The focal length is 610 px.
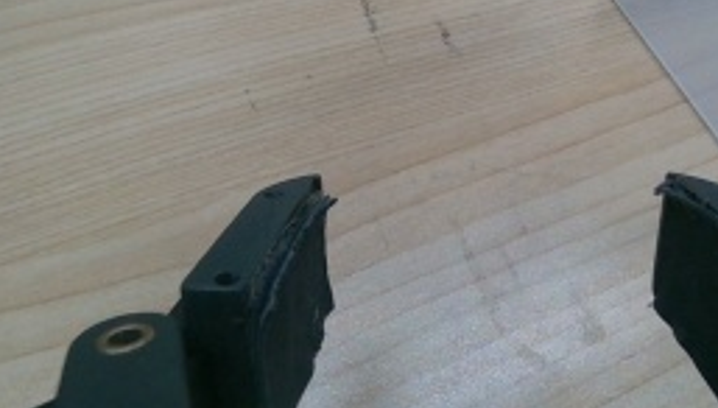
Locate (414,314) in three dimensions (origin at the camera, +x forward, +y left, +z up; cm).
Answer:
(14.9, -1.4, -2.7)

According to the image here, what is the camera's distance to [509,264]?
152 millimetres

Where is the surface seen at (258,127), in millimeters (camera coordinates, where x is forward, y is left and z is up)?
(181, 29, 22)

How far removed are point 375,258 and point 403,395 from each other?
1.37 inches

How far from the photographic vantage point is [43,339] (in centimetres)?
15.7

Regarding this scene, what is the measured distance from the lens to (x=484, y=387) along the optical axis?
0.138 m

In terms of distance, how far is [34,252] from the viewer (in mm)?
169

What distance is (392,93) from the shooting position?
0.181m

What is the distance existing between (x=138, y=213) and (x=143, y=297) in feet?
0.080

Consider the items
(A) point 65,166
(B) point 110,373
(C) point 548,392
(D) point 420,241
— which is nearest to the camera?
(B) point 110,373

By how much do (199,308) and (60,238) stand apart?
0.115 m

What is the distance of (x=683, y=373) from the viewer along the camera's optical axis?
0.134m

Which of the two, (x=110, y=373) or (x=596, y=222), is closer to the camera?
(x=110, y=373)

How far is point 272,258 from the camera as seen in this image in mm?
79

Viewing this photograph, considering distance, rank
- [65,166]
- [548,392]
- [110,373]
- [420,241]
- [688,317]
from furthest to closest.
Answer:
1. [65,166]
2. [420,241]
3. [548,392]
4. [688,317]
5. [110,373]

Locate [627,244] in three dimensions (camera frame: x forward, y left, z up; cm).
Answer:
(15.0, -6.9, -1.1)

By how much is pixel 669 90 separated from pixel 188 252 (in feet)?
0.474

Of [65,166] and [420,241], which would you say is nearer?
[420,241]

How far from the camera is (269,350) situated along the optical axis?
0.245ft

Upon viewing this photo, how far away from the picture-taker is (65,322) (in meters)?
0.158

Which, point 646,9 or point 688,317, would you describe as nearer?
point 688,317

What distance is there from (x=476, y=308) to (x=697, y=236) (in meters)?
0.070
